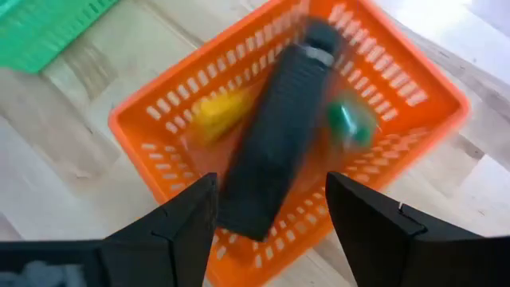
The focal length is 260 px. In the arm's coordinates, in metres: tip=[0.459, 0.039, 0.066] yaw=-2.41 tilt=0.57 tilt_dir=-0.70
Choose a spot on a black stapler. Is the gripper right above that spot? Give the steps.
Black stapler: at (274, 143)
Spot straight below the gripper: (279, 188)
Gap right in the image ≈ -0.002 m
Gap up in the image ≈ 0.026 m
Image right, in the arm's axes = (cos(yaw), sin(yaw)) = (cos(-2.41), sin(-2.41)) = (-0.744, -0.668)
Image up, in the arm's axes = (-sin(yaw), cos(yaw)) = (0.668, -0.744)
Move = gap right * image right + gap up * image up = -0.002 * (-0.744, -0.668) + 0.026 * (0.668, -0.744) = (0.019, -0.018) m
New position = tip + move = (0.459, 0.039) + (0.019, -0.018) = (0.478, 0.021) m
Length of the move = sqrt(0.019^2 + (-0.018)^2) = 0.026 m
Lined up (within 0.02 m)? 0.026 >= 0.02, so no
